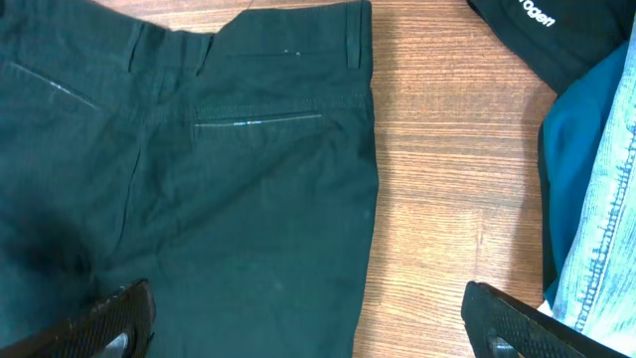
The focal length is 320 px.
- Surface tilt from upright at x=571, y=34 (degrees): 85°
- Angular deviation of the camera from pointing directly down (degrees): 12°
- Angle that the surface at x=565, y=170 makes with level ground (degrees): 34°
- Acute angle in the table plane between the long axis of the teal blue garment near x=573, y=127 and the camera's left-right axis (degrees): 77°
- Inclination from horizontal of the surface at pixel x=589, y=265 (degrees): 10°
